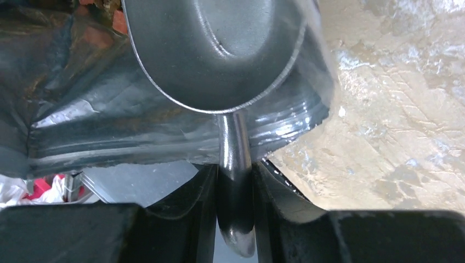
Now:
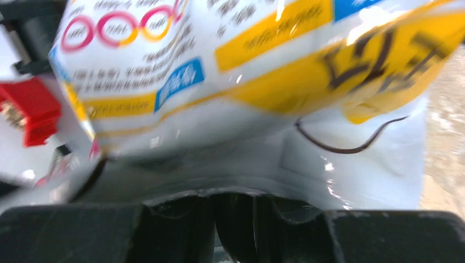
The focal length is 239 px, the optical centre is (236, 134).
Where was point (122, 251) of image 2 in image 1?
on the gripper
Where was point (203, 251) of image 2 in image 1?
on the gripper
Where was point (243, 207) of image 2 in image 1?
moved
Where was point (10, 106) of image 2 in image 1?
out of view
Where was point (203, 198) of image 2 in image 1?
on the gripper
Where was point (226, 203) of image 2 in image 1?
moved
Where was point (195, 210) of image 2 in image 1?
on the gripper
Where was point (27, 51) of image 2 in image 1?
out of view
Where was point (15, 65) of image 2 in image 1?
out of view
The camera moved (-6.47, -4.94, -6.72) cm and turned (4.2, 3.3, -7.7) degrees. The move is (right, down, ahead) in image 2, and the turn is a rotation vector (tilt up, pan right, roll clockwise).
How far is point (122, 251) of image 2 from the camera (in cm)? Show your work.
Match in image 1: it moves with the camera, so can't triangulate
Depth ≈ 3.3 cm
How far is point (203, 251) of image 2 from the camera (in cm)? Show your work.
Match in image 1: it moves with the camera, so can't triangulate
Depth ≈ 8.4 cm
